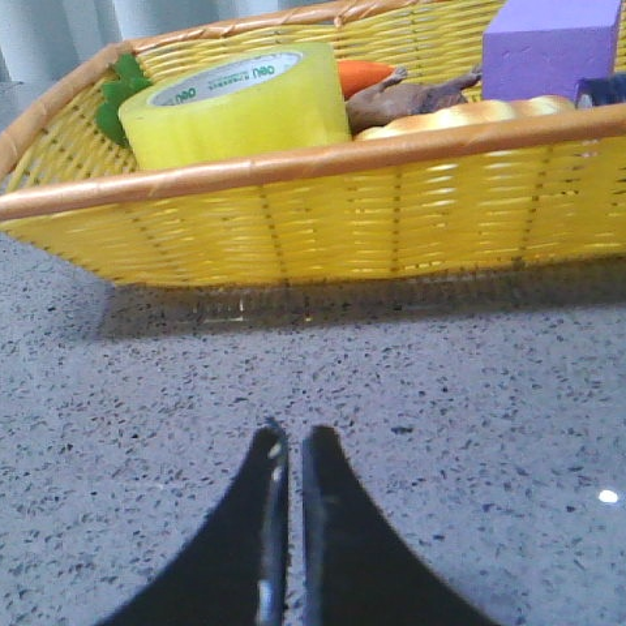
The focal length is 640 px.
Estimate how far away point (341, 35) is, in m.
0.44
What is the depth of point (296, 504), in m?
0.10
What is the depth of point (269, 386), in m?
0.22
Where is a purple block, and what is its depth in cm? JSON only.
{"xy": [544, 44], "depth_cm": 32.3}
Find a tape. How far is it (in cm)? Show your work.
Location: (269, 101)
Edges: (121, 122), (340, 89)
Apparent size = √((340 − 121)² + (122 − 89)²) = 221 px
Actual size ≈ 10.8 cm
Depth = focal length × actual size ÷ apparent size = 640 × 10.8 ÷ 221 = 31.3 cm
